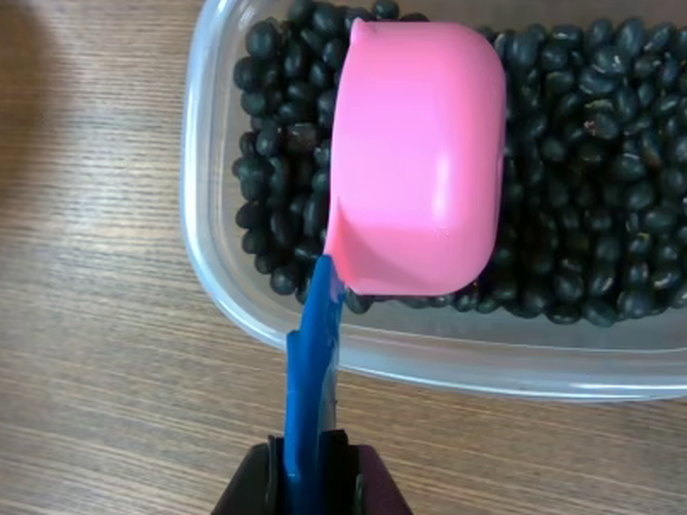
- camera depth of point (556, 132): 7.1 inches
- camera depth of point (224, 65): 5.8 inches
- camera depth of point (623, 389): 5.2 inches
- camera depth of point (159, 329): 9.0 inches
